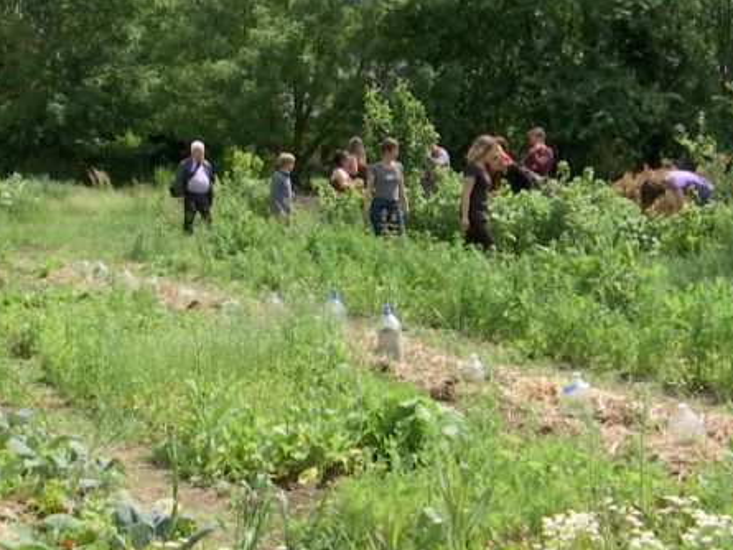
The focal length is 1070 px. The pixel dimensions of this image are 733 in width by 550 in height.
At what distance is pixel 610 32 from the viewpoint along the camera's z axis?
29244mm

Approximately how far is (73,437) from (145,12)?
1231 inches

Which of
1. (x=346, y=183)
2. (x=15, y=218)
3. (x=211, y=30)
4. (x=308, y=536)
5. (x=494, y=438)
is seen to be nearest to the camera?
(x=308, y=536)

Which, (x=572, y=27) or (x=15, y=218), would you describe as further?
(x=572, y=27)

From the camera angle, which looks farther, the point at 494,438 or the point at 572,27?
the point at 572,27

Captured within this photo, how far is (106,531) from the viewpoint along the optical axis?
3.47m

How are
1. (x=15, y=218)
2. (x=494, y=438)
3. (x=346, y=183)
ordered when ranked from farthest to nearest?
(x=15, y=218) → (x=346, y=183) → (x=494, y=438)

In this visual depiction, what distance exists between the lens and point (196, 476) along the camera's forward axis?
450cm

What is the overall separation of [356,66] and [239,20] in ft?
11.0

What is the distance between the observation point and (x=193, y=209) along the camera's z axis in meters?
13.9

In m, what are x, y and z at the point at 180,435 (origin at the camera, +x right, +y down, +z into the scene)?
(-0.87, 0.75, 4.96)

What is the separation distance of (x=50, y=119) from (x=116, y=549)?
3011 cm

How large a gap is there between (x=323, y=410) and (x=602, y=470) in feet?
4.64

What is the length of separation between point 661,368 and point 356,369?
2.03 meters

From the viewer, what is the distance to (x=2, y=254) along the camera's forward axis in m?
11.4

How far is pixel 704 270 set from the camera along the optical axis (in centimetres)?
951

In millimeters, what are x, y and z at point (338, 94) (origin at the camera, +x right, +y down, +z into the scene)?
(-739, -4727, 27942)

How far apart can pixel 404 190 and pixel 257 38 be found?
636 inches

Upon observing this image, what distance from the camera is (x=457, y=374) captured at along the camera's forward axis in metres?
6.21

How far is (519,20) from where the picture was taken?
1188 inches

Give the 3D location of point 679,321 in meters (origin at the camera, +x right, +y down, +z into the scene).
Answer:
(2.01, 0.30, 6.91)

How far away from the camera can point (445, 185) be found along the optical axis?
1221 cm
